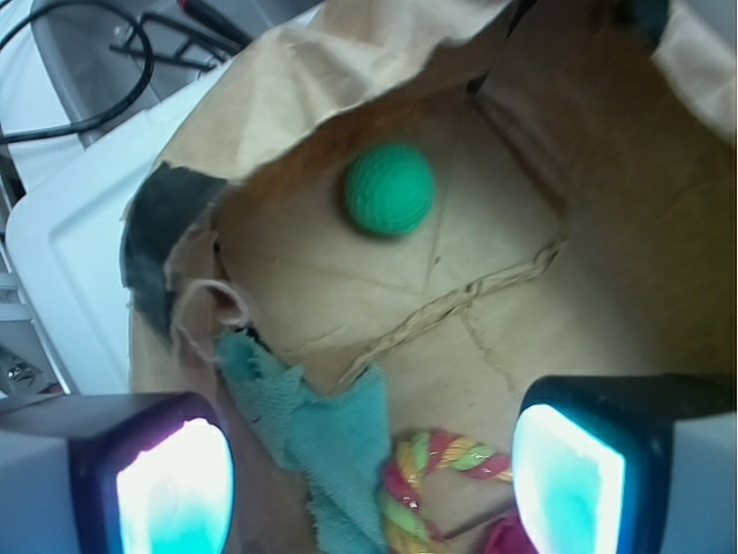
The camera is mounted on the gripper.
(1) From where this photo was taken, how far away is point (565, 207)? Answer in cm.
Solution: It's about 19.4 centimeters away.
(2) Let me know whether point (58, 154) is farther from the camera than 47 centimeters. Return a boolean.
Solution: False
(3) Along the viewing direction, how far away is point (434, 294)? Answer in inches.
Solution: Close to 7.7 inches.
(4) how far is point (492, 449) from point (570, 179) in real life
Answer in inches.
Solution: Looks like 5.6 inches.
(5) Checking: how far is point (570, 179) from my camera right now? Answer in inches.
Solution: 7.4 inches.
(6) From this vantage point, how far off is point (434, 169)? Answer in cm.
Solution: Roughly 20.1 centimeters from the viewpoint.
